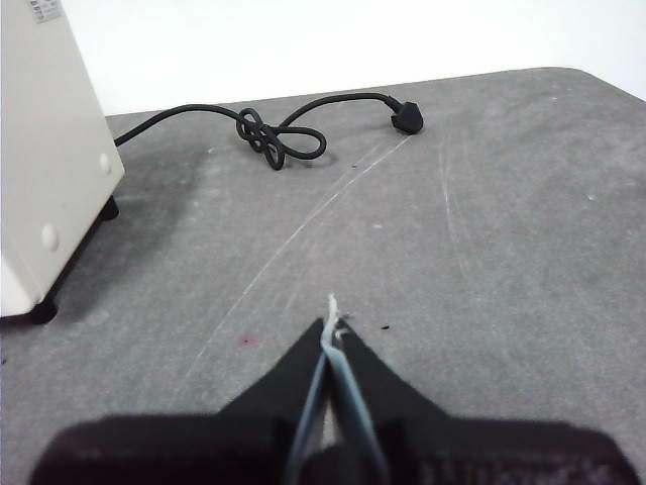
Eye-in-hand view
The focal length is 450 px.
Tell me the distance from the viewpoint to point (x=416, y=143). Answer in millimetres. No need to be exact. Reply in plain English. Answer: Point (x=416, y=143) is at a depth of 529 mm.
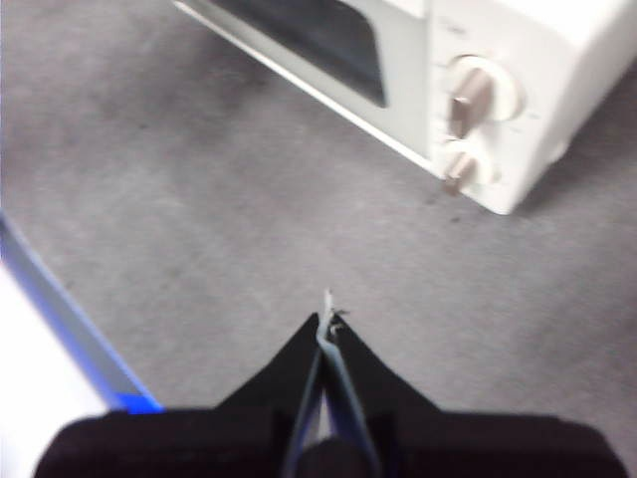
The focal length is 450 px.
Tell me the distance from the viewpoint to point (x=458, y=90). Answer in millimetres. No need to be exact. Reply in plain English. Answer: Point (x=458, y=90) is at a depth of 186 mm.
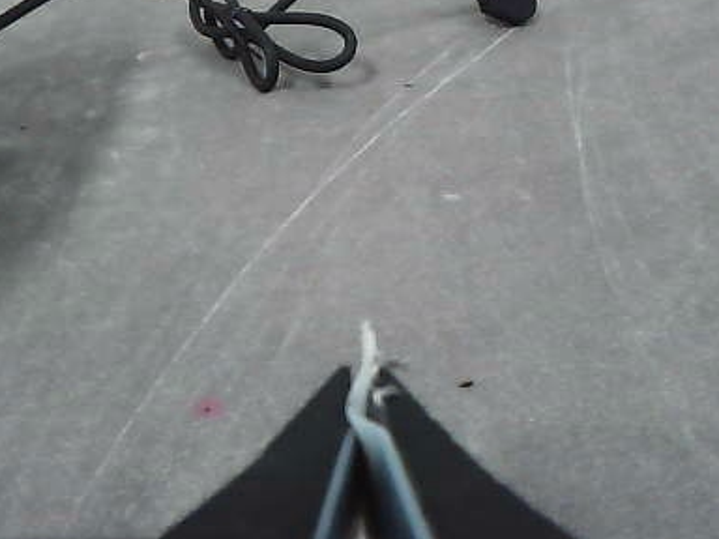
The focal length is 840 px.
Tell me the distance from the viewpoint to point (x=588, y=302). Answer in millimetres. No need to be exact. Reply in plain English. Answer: Point (x=588, y=302) is at a depth of 322 mm.
